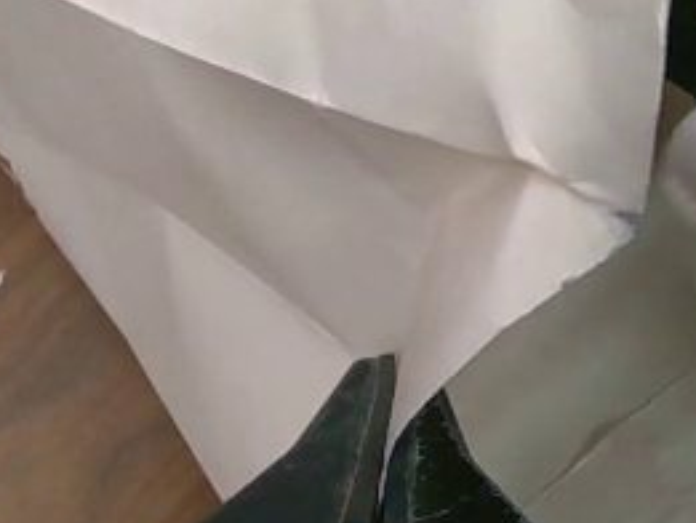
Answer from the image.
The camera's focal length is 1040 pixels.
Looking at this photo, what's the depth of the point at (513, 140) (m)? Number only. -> 0.12
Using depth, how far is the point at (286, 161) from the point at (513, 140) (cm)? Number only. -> 5
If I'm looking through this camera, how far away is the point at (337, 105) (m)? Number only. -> 0.14
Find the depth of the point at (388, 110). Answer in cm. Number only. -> 14
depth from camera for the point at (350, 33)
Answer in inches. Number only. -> 5
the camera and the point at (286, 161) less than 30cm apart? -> Yep
